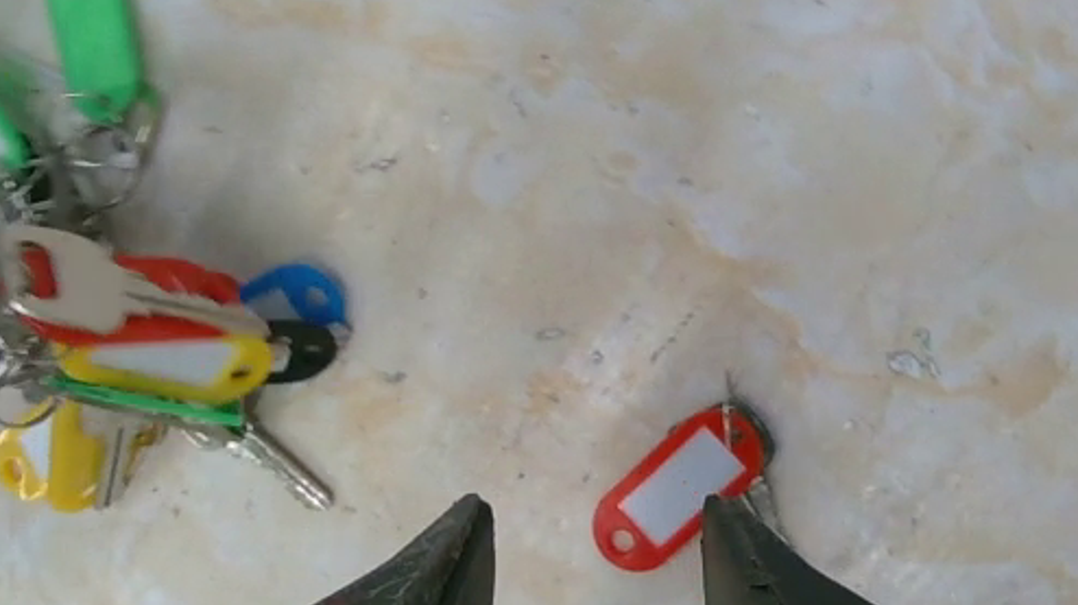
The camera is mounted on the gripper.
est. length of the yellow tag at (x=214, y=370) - 3.9 centimeters
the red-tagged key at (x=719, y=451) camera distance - 20.7 centimeters
